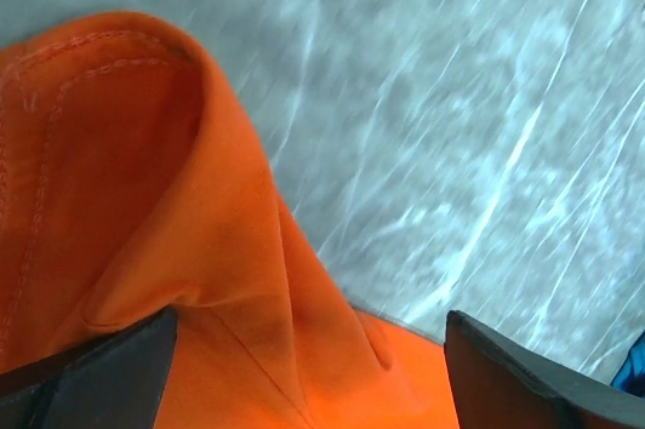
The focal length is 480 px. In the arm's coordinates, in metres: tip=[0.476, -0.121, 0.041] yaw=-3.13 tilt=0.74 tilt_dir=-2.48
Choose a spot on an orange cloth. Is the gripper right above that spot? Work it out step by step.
Orange cloth: pixel (107, 192)
Going straight down, the gripper lands at: (285, 301)
Gap right in the picture ≈ -0.045 m
Gap up in the picture ≈ 0.044 m
Picture right, in the arm's axes = (cos(yaw), sin(yaw)) = (cos(-3.13), sin(-3.13)) = (-1.000, -0.012)
Picture up, in the arm's axes = (-sin(yaw), cos(yaw)) = (0.012, -1.000)
Move = gap right × picture right + gap up × picture up = -0.045 × (-1.000, -0.012) + 0.044 × (0.012, -1.000) = (0.046, -0.043) m
New position = tip + move = (0.476, -0.121) + (0.046, -0.043) = (0.522, -0.164) m
Distance to move = √(0.046² + (-0.043)²) = 0.063 m
Lined up (within 0.02 m)? 0.063 ≥ 0.02, so no
